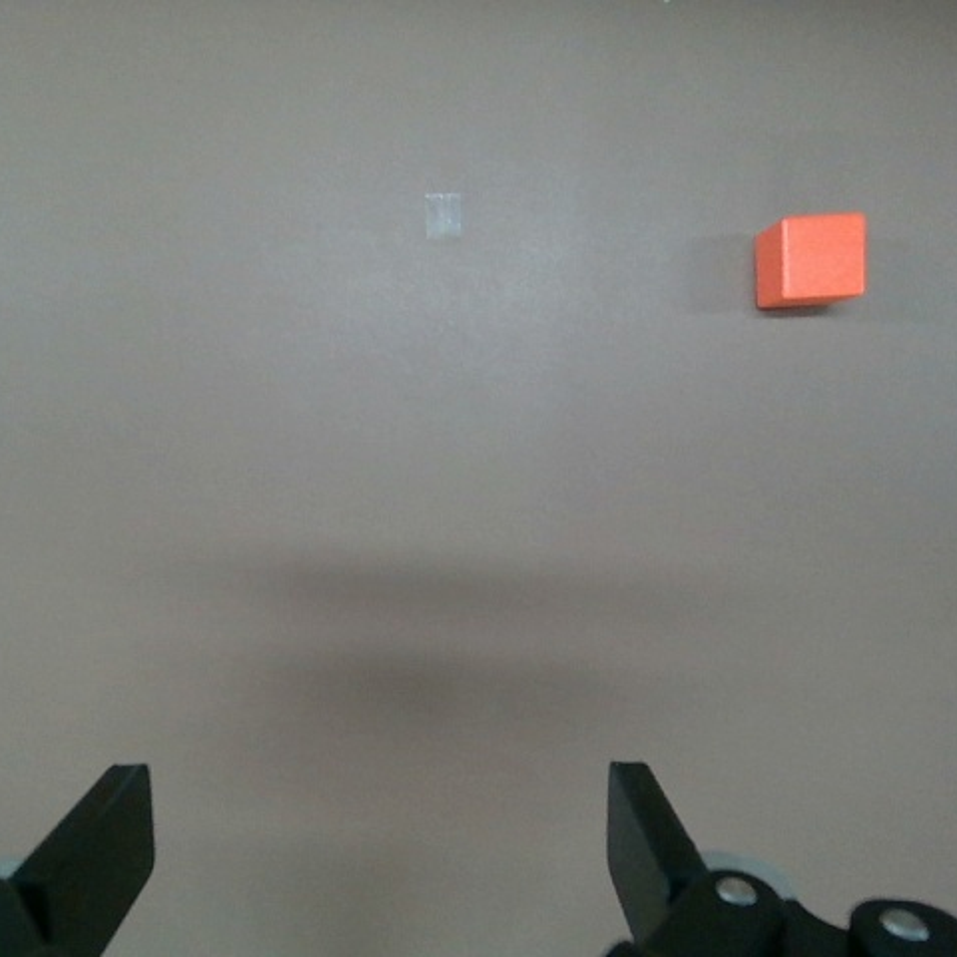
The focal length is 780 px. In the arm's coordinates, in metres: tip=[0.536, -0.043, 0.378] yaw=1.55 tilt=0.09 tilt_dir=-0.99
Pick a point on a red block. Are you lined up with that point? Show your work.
Red block: at (812, 258)
Going straight down, the gripper lands at: (457, 499)
Error right in the image ≈ 0.221 m
Error up in the image ≈ 0.155 m
Image right, in the arm's axes = (cos(yaw), sin(yaw)) = (cos(1.55), sin(1.55)) = (0.021, 1.000)
Image up, in the arm's axes = (-sin(yaw), cos(yaw)) = (-1.000, 0.021)
Move = error right * image right + error up * image up = 0.221 * (0.021, 1.000) + 0.155 * (-1.000, 0.021) = (-0.150, 0.224) m
New position = tip + move = (0.536, -0.043) + (-0.150, 0.224) = (0.386, 0.181) m
Distance to move = sqrt((-0.150)^2 + 0.224^2) = 0.270 m
Lined up (within 0.02 m)? 0.270 >= 0.02, so no
